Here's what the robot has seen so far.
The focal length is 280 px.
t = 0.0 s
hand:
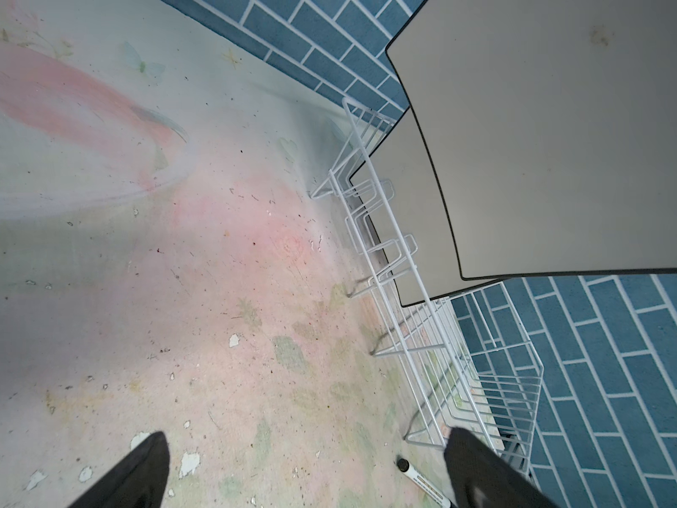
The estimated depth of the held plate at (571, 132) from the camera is two hundred fifty-seven millimetres.
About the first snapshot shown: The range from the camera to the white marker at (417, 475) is three hundred fifty-six millimetres.
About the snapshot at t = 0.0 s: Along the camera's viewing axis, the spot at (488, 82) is two hundred eighty-five millimetres out.
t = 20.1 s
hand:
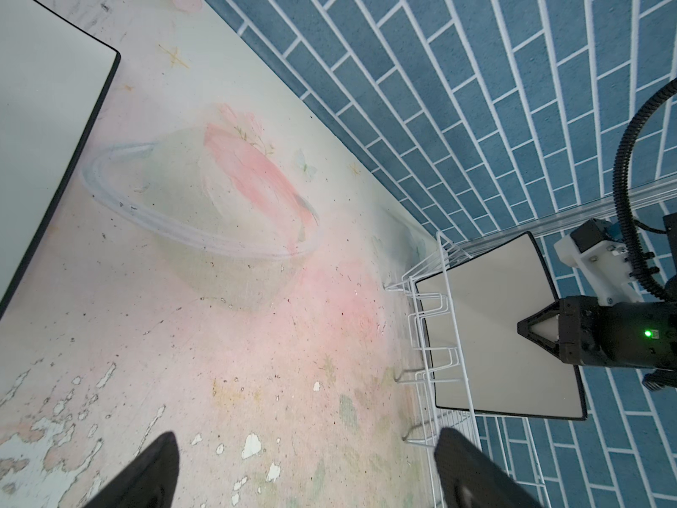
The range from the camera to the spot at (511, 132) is five hundred seventy-seven millimetres.
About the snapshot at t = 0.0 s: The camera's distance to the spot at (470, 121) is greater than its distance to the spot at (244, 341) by forty millimetres.
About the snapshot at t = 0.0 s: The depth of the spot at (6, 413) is one hundred thirty-six millimetres.
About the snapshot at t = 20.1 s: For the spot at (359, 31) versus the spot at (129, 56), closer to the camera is the spot at (129, 56).
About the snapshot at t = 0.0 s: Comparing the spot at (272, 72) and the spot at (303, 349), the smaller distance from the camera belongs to the spot at (303, 349).
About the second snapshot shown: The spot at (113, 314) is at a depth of one hundred eighty-seven millimetres.
